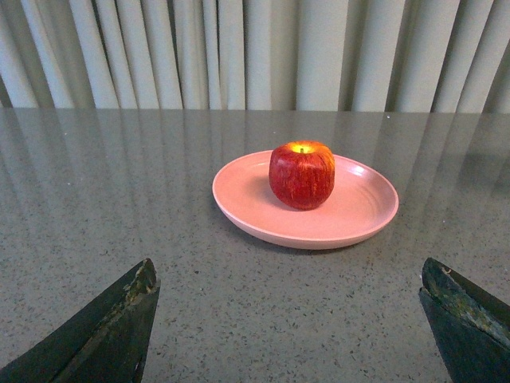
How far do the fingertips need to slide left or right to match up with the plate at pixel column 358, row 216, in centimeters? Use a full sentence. Measured sideways from the fingers, the position of the plate at pixel column 358, row 216 is 10.0 centimeters right.
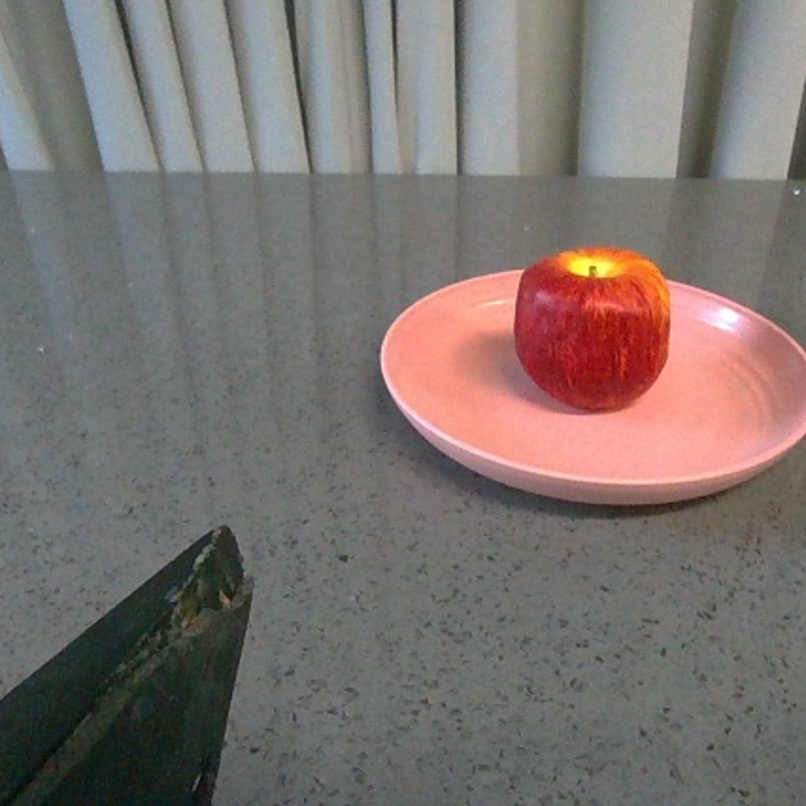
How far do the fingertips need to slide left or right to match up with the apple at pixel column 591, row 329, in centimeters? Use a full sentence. Measured sideways from the fingers, the position of the apple at pixel column 591, row 329 is 3.8 centimeters right.
